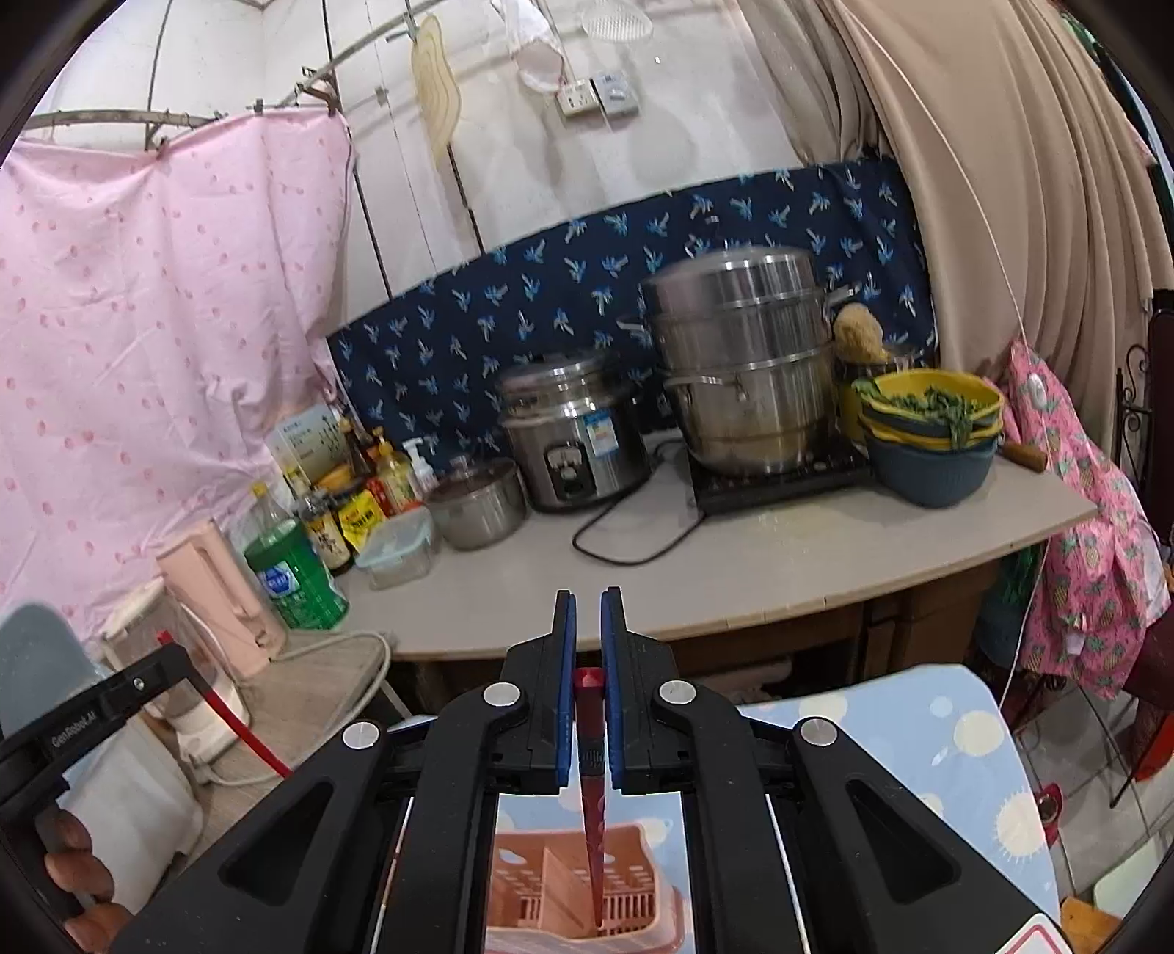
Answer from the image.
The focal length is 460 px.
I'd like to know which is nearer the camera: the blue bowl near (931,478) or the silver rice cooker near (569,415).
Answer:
The blue bowl.
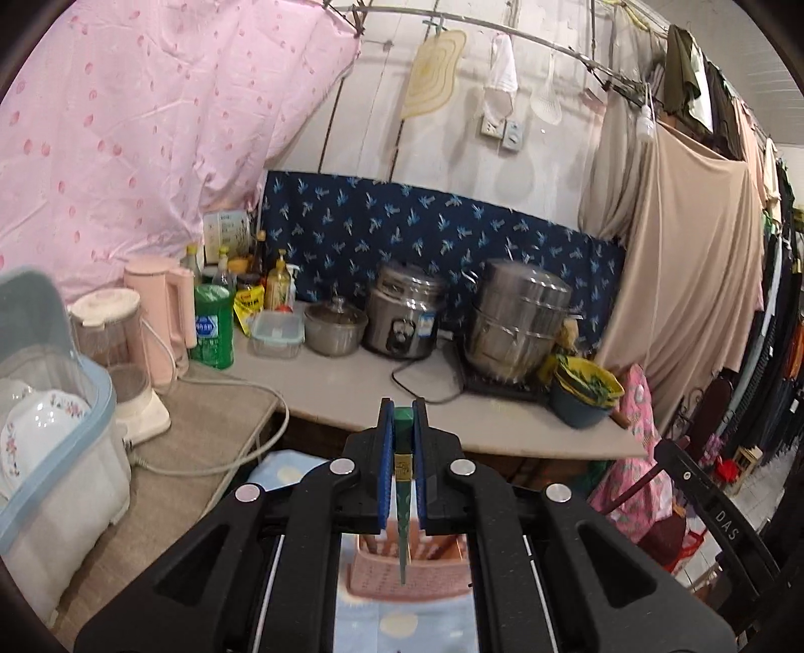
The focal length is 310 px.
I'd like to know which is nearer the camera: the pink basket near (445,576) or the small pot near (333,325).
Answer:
The pink basket.
